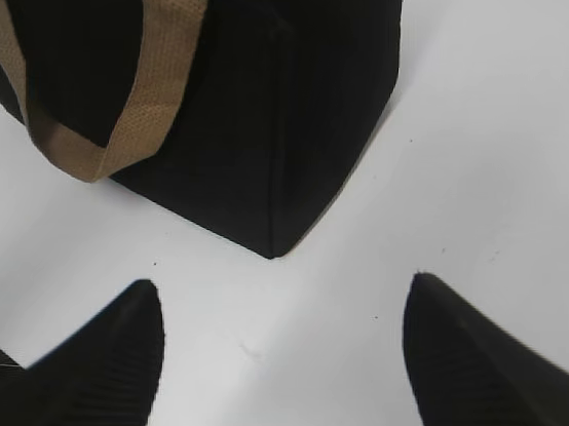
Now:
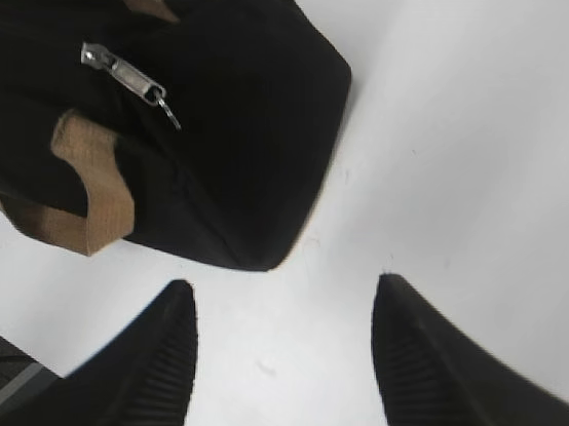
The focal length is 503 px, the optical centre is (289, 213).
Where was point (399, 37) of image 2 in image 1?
[404, 35]
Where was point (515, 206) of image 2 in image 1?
[513, 185]
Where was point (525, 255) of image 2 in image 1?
[525, 230]
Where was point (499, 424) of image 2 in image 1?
on the gripper
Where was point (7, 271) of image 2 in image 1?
out of view
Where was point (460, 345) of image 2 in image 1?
on the gripper
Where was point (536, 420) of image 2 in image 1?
on the gripper
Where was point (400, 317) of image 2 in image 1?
on the gripper
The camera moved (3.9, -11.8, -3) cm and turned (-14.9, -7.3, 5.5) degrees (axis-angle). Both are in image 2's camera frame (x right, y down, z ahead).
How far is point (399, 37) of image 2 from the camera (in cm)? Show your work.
Same point in image 1: (404, 35)
Lens distortion: small
Without the rotation = (404, 35) rotated by (14.9, 7.3, -5.5) degrees = (469, -159)
Shift in y = -159 - 37 = -196 px
Pixels from centre = -159 - 213 = -372 px
Depth = (focal length * move down - pixels from centre * move ahead) / shift = (503 * (-11.8) - (-372) * (-3)) / (-196) = (-5935.4 - 1116) / (-196) = -7051.4 / (-196) = 36.0 cm
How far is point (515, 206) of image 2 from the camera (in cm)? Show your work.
Same point in image 1: (513, 185)
Lens distortion: small
Without the rotation = (513, 185) rotated by (14.9, 7.3, -5.5) degrees = (600, 13)
Shift in y = 13 - 206 = -193 px
Pixels from centre = 13 - 213 = -200 px
Depth = (focal length * move down - pixels from centre * move ahead) / shift = (503 * (-11.8) - (-200) * (-3)) / (-193) = (-5935.4 - 600) / (-193) = -6535.4 / (-193) = 33.9 cm
